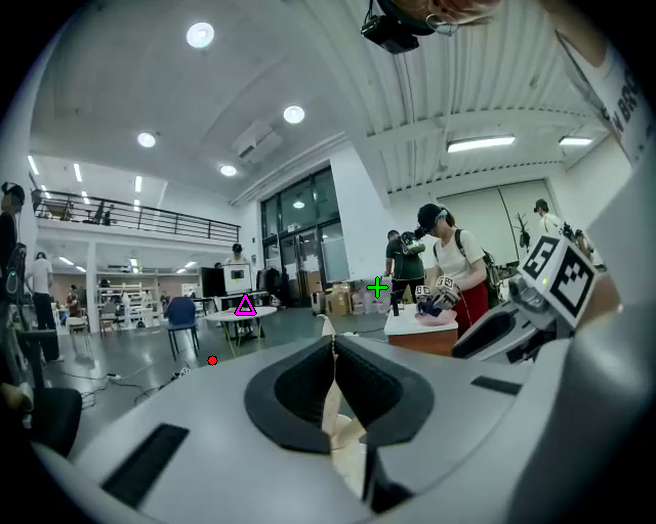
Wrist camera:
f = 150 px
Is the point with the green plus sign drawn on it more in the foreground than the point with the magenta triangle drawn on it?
no
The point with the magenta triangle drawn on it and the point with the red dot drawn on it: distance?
3.6 feet
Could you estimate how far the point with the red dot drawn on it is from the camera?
4.5 feet
